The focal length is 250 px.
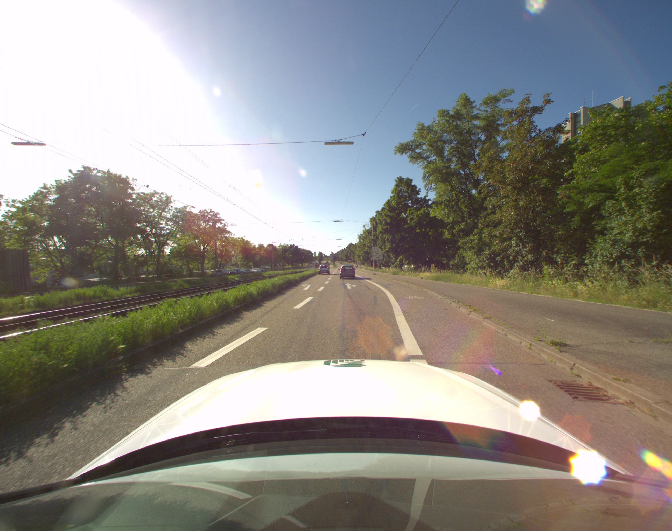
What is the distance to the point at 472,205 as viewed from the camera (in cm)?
3176

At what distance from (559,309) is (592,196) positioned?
15037mm

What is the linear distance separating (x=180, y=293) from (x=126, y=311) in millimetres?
5199

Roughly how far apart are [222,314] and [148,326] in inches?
111

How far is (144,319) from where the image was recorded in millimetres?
4884

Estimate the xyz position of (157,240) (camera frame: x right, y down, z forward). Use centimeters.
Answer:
(-2536, -313, 3482)

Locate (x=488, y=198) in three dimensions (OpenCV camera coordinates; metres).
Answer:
(8.96, -3.92, 15.29)

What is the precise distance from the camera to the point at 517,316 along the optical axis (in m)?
6.44

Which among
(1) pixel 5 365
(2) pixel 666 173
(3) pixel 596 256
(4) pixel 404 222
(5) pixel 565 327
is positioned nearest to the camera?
(1) pixel 5 365

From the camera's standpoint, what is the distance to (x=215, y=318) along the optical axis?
6.97 metres

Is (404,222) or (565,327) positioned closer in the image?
(565,327)

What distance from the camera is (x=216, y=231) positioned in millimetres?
46559

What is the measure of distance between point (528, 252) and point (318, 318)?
445 inches

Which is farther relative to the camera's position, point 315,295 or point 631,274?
point 315,295

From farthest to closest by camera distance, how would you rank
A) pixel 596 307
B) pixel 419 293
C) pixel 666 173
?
pixel 666 173, pixel 419 293, pixel 596 307

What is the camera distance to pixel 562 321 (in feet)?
18.8

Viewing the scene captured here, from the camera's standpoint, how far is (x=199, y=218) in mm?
44730

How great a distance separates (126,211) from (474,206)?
145ft

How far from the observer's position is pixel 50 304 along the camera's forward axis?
1007 centimetres

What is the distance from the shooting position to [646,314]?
5.87 metres

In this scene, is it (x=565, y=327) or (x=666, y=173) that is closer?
(x=565, y=327)

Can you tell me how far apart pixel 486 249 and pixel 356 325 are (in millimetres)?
13063

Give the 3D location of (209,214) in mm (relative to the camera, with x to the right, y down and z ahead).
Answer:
(-24594, -9137, 47260)
